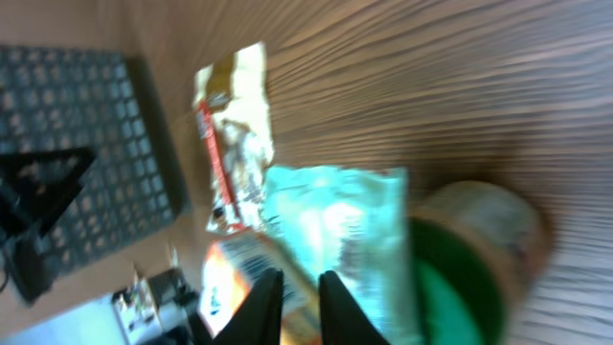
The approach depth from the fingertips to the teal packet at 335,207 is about 3 cm.
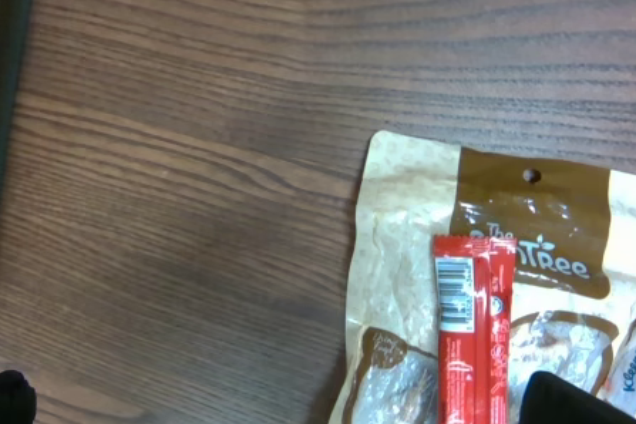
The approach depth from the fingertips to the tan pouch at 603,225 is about 12 cm.
